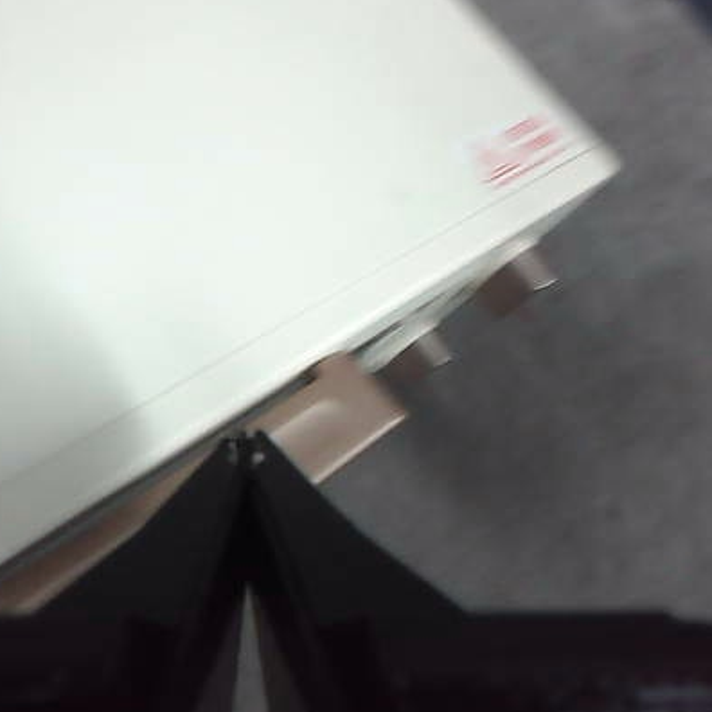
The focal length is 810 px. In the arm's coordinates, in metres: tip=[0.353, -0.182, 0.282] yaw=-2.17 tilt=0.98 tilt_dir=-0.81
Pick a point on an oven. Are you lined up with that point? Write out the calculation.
Oven: at (69, 169)
Where the gripper would land if lowered vertically: (155, 600)
Gap right in the picture ~ -0.033 m
Gap up in the picture ~ 0.110 m
Picture right, in the arm's axes = (cos(yaw), sin(yaw)) = (cos(-2.17), sin(-2.17)) = (-0.564, -0.826)
Picture up, in the arm's axes = (-sin(yaw), cos(yaw)) = (0.826, -0.564)
Move = gap right * picture right + gap up * picture up = -0.033 * (-0.564, -0.826) + 0.110 * (0.826, -0.564) = (0.109, -0.035) m
Target = tip + move = (0.353, -0.182) + (0.109, -0.035) = (0.462, -0.217) m
Length of the move = sqrt(0.109**2 + (-0.035)**2) = 0.114 m
Lined up (within 0.02 m)? 0.114 >= 0.02, so no
